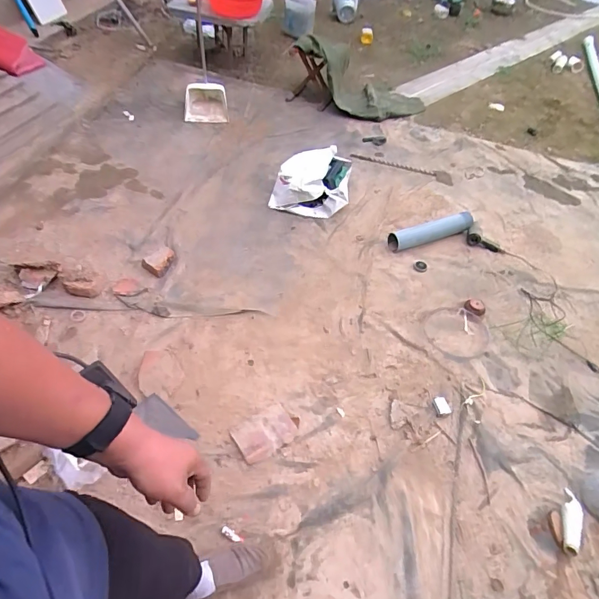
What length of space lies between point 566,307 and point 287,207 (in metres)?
1.231

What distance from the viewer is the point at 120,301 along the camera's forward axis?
4.981 ft

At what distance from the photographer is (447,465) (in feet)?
4.066

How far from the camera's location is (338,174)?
1784 millimetres

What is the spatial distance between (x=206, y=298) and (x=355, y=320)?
0.573 metres

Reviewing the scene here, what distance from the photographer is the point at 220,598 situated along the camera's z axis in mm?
1004

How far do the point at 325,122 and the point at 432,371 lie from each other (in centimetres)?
149.8

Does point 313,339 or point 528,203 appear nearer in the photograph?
point 313,339

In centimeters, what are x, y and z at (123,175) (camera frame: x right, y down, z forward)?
(-85.5, -60.0, 198.2)

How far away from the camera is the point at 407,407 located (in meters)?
1.340

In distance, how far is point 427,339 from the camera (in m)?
1.514

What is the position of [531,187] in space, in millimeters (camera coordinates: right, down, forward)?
(1164, -561, 2038)

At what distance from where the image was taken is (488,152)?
214.8 centimetres

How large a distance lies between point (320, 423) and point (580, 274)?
4.334ft

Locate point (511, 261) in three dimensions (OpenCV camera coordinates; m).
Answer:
(0.906, -0.161, 1.744)

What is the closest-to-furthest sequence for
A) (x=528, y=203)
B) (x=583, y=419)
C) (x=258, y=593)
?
(x=258, y=593) < (x=583, y=419) < (x=528, y=203)

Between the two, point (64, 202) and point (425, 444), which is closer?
point (425, 444)

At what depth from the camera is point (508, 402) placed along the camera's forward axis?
1.374 m

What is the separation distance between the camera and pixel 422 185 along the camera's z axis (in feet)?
6.672

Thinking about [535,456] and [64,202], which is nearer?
[535,456]

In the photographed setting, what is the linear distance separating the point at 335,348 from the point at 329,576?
2.240 ft

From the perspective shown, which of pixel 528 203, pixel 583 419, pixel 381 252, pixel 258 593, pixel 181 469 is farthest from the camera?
pixel 528 203

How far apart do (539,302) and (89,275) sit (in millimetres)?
1729
